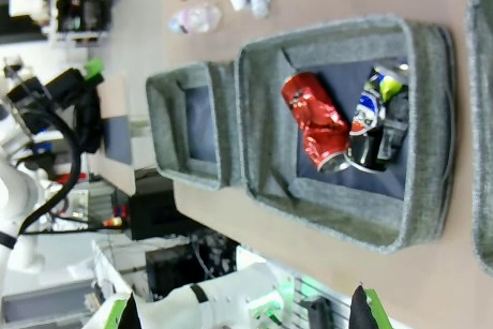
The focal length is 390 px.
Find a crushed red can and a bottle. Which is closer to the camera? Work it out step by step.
Crushed red can: pixel (325, 129), depth ≈ 45.5 cm
Bottle: pixel (194, 19), depth ≈ 69.0 cm
Compare the depths: 45.5 < 69.0
Closer: crushed red can
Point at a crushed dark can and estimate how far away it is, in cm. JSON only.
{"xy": [387, 83], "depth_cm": 33.8}
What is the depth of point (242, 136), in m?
0.544
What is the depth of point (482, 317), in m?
0.324
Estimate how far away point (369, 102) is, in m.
0.373
